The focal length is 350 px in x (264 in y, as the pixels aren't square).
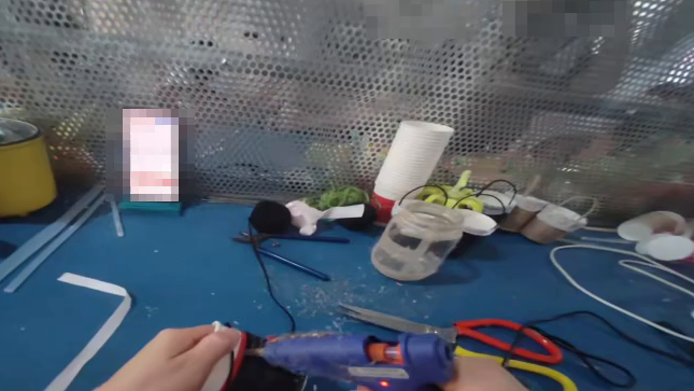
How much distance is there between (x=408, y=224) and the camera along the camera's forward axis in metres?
0.419

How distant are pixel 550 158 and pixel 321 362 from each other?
3.041 ft

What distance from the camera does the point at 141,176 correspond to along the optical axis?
49.0 cm

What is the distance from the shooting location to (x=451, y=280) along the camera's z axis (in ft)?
1.568

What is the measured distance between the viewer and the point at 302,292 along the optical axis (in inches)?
14.86

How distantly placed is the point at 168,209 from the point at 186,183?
0.078m

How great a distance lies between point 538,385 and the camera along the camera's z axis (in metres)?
0.312

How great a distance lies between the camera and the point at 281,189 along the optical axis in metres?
0.628

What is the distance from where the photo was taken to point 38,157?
407 mm

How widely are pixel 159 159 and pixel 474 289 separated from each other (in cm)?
49.1

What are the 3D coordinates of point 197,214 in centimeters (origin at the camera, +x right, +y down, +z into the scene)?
(-23.2, 3.3, 51.7)

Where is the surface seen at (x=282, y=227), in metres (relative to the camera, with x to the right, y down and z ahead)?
(-0.094, 0.060, 0.506)

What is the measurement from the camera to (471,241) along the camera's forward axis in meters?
0.620

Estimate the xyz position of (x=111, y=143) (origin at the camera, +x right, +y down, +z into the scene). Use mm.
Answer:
(-348, -107, 503)

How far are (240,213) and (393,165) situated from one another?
0.250 metres

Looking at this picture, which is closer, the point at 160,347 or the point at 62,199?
the point at 160,347

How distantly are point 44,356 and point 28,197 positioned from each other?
0.296 m

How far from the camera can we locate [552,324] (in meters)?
0.414

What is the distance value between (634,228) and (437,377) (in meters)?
0.803
